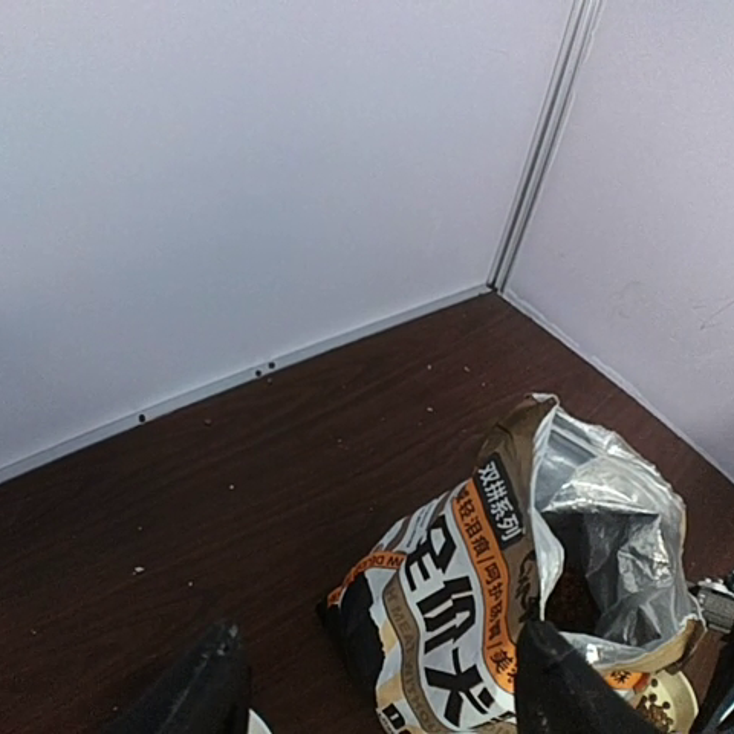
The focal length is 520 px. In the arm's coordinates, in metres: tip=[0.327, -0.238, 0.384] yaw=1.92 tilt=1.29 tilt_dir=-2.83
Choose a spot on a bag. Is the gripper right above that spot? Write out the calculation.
Bag: at (427, 618)
Where the gripper would land: below the image
Error right in the image ≈ 0.053 m
Error up in the image ≈ 0.083 m
Image right, in the arm's axes = (cos(yaw), sin(yaw)) = (cos(1.92), sin(1.92)) = (-0.342, 0.940)
Image up, in the arm's axes = (-sin(yaw), cos(yaw)) = (-0.940, -0.342)
Move = error right × image right + error up × image up = 0.053 × (-0.342, 0.940) + 0.083 × (-0.940, -0.342) = (-0.096, 0.021) m
New position = tip + move = (0.327, -0.238) + (-0.096, 0.021) = (0.231, -0.217) m
Distance to move = √((-0.096)² + 0.021²) = 0.098 m
Lined up (within 0.02 m)? 0.098 ≥ 0.02, so no
